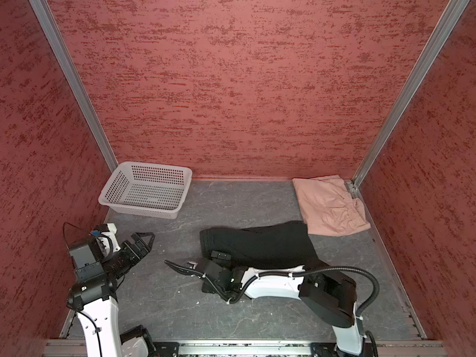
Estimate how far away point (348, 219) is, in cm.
104.7
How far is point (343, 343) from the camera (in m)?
0.623
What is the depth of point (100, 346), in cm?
43.6
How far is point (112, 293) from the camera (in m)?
0.510
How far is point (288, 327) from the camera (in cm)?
81.4
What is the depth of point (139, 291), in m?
0.882
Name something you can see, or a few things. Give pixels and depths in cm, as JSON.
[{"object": "pink shorts", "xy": [327, 208], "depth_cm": 110.2}, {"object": "white plastic basket", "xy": [156, 190], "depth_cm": 118.8}]
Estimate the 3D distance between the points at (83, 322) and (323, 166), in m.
1.122
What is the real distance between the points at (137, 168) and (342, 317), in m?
1.025
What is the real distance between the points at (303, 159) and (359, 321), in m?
0.779
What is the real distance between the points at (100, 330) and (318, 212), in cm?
89.8
